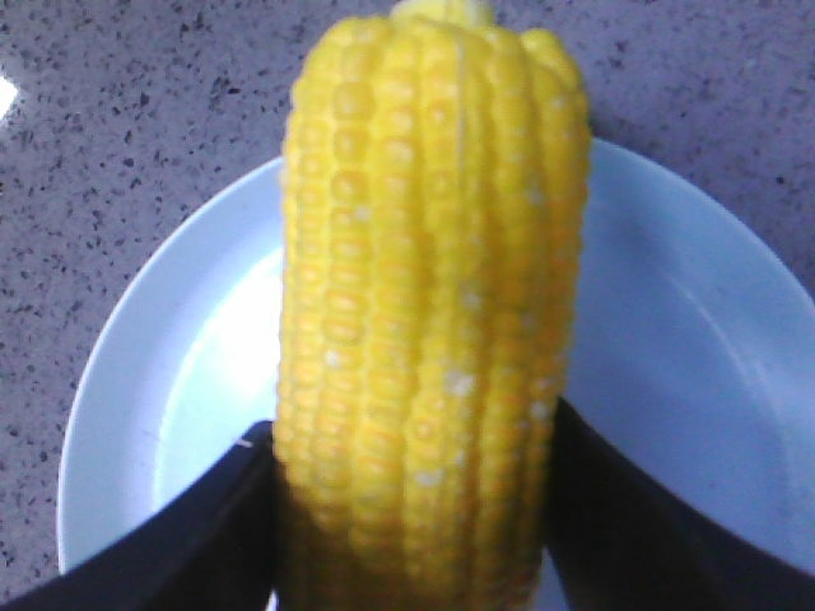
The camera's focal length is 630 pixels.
Query: Do the gripper's fingertips sit within 31 mm of the corn, measured in a straight line?
Result: no
Query: left or right: which way does the corn go to reach the plate @ (692, 372)?
Result: right
Query: From the corn, which vertical direction in the image leads to the plate @ (692, 372)? Say up or down.
Result: down
Query: If the plate @ (692, 372) stays put, does the corn need a nudge closer to the camera or farther from the camera to meet it?
Result: farther
